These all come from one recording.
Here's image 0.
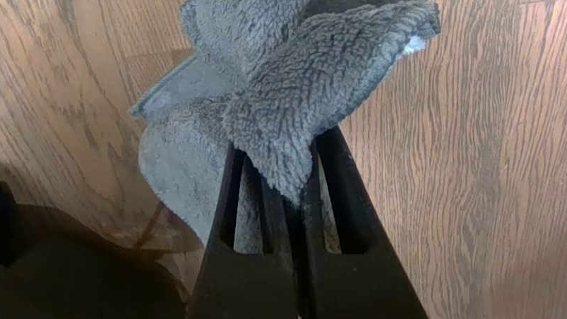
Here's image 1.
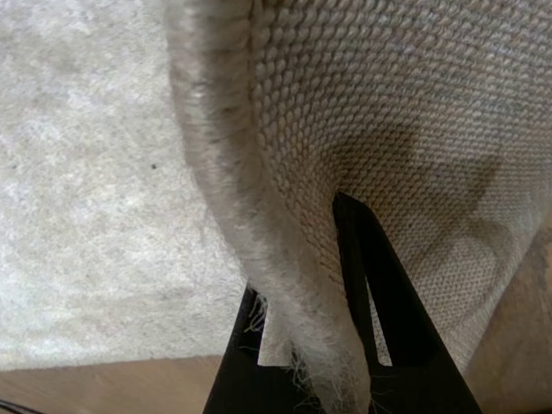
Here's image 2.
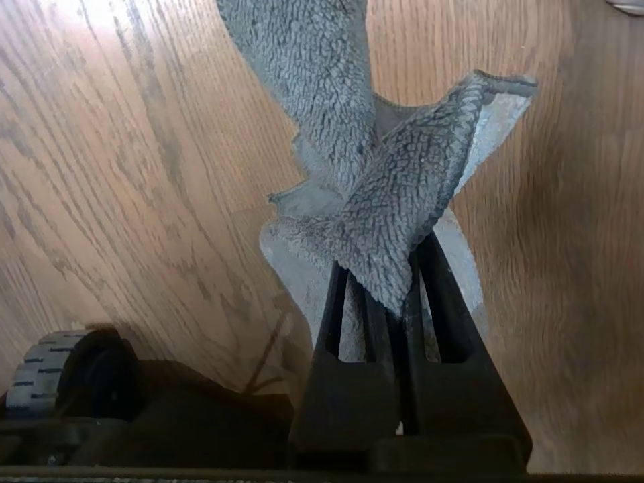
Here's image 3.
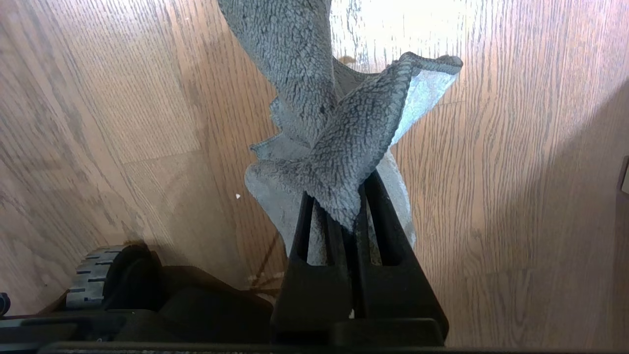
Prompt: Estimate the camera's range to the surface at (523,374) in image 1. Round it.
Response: 46 cm.

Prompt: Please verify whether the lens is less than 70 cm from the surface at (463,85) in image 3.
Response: Yep.

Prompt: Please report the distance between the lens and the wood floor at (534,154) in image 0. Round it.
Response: 51 cm.

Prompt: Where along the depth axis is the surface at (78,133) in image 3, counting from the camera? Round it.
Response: 47 cm.

